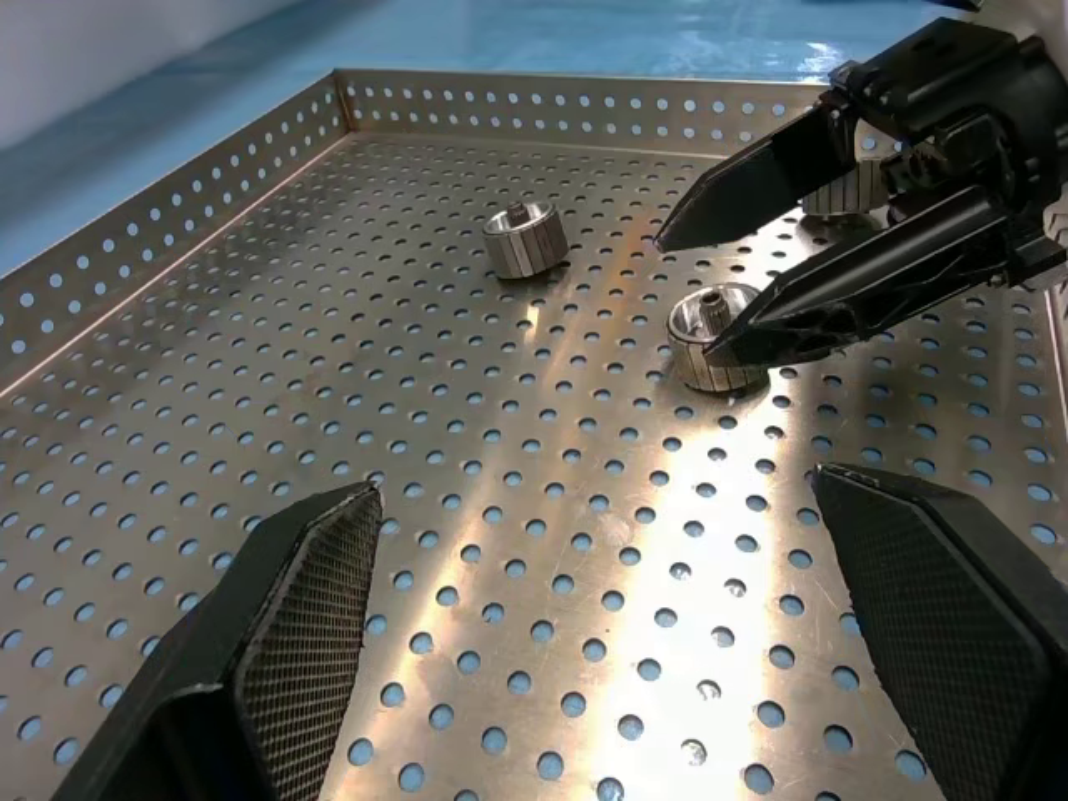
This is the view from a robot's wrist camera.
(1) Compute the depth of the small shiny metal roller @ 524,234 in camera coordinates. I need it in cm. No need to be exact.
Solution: Looks like 28 cm.
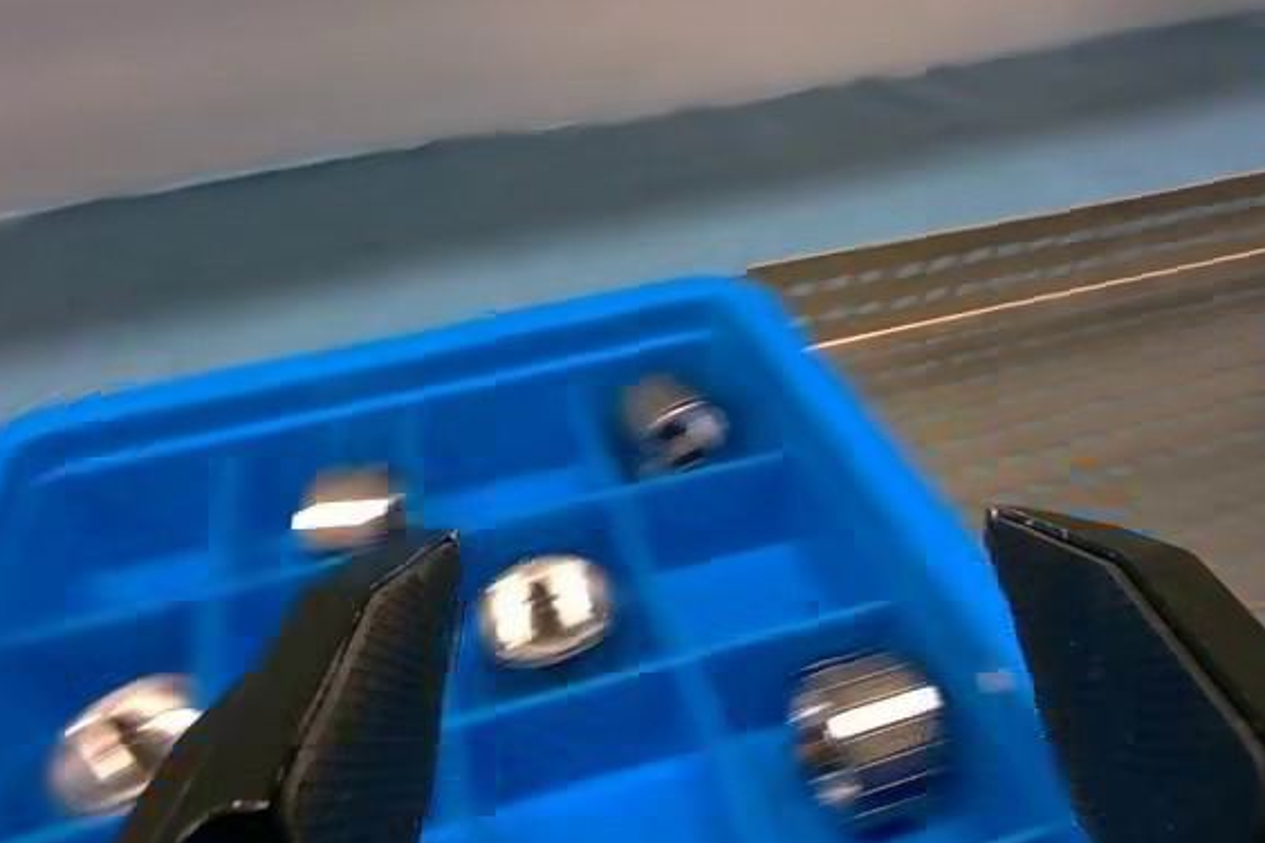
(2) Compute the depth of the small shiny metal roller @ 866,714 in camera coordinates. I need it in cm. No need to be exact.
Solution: Looks like 19 cm.
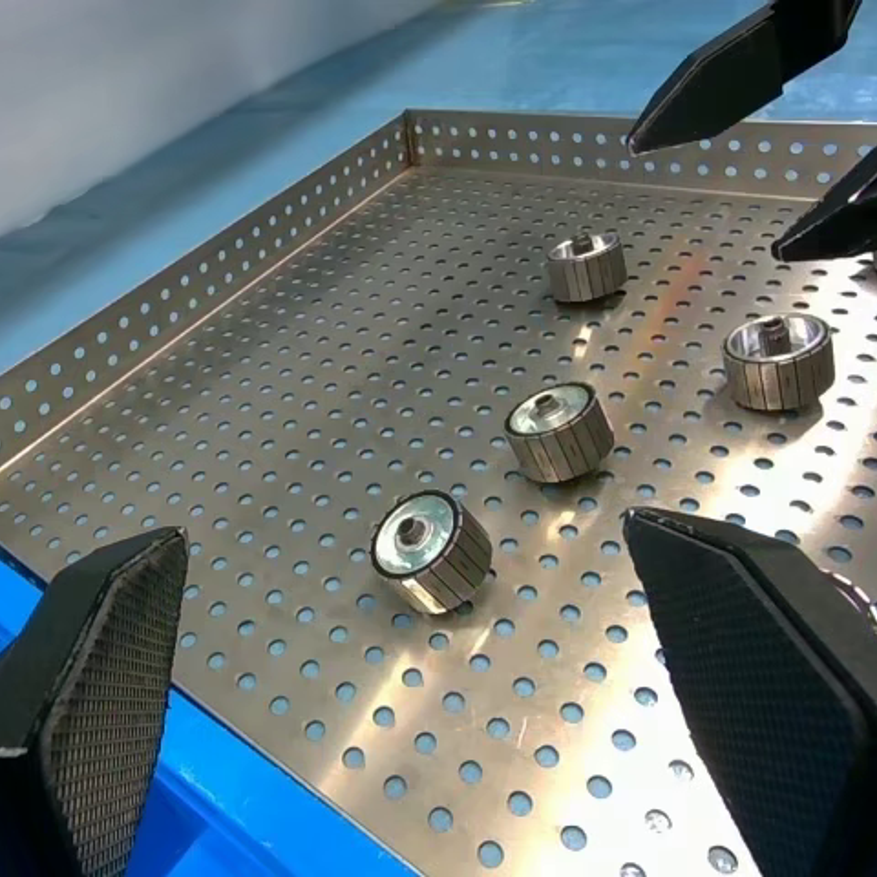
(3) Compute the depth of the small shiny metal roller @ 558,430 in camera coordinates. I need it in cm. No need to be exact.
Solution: Looks like 25 cm.
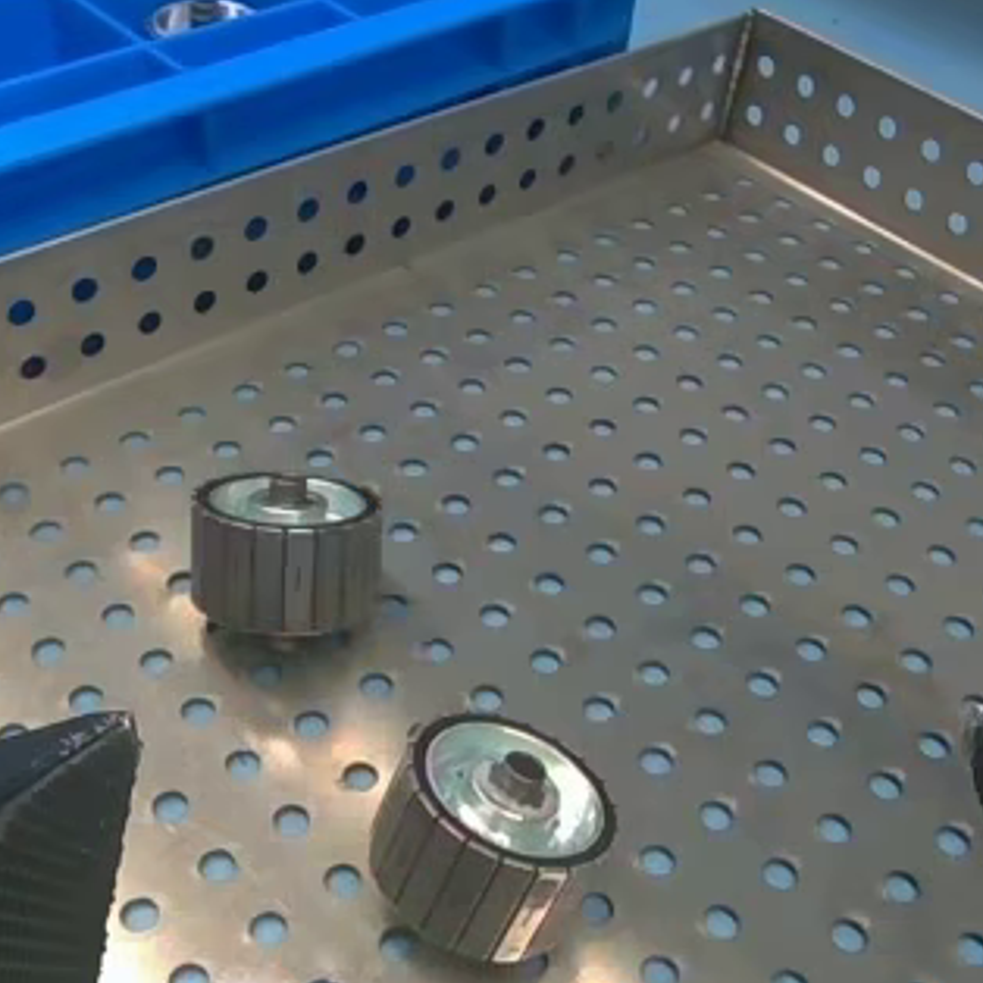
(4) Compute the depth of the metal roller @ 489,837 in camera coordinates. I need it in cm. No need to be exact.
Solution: Looks like 19 cm.
